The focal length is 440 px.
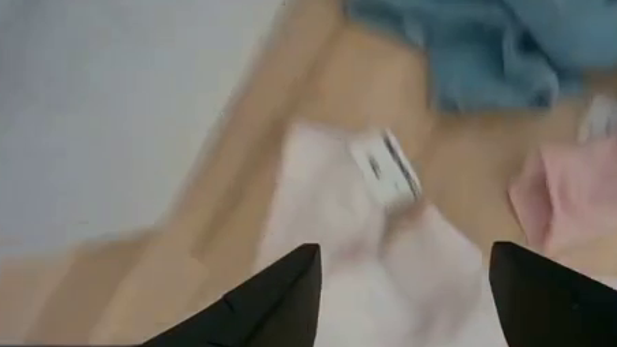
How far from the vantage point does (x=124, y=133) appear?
1.180ft

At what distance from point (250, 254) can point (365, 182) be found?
4.02 inches

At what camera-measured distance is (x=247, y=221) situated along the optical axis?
0.340m

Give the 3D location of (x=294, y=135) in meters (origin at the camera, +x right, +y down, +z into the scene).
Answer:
(-0.010, -0.029, 0.346)

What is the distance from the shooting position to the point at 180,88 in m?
0.359

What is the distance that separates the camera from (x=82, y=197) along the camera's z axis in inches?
14.06

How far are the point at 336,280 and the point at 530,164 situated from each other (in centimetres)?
17.2

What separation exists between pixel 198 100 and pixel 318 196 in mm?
120

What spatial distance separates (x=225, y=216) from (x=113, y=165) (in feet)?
0.316

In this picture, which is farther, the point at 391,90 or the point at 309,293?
the point at 391,90

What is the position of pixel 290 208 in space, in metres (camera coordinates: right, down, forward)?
(-0.013, 0.027, 0.338)

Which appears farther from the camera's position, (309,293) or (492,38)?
(492,38)

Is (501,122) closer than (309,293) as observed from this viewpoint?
No

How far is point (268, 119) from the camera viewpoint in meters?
0.350

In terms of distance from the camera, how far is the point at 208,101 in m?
0.355

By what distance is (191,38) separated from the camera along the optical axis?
363 mm

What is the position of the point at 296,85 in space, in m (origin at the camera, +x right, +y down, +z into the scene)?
(-0.008, -0.069, 0.351)

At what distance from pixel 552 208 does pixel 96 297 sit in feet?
1.151

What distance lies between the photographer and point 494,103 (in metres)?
0.306

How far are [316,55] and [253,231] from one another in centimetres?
14.6

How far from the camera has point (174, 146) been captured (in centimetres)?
35.4
